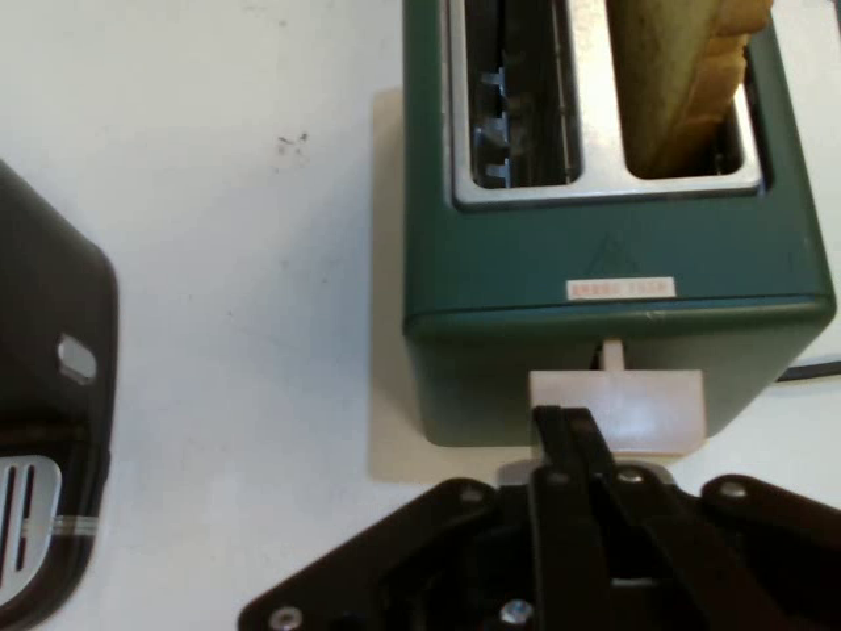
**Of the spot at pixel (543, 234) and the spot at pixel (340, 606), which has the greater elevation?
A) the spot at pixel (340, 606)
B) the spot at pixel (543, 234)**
A

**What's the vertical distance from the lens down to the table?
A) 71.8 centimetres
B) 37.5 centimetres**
B

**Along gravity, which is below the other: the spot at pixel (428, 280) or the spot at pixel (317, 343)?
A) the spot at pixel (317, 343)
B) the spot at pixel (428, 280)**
A

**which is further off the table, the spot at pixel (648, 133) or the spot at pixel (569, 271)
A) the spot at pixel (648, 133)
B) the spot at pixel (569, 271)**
B

